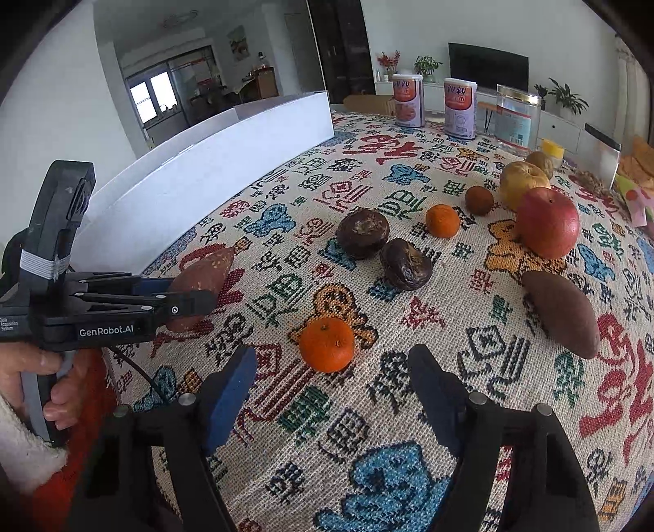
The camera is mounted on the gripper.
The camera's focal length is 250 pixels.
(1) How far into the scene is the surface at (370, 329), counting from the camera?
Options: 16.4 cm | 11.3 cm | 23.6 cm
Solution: 16.4 cm
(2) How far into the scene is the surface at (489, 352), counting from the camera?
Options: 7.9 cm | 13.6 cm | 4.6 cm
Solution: 13.6 cm
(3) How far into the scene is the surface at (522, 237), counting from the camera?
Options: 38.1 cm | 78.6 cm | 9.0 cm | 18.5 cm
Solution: 18.5 cm
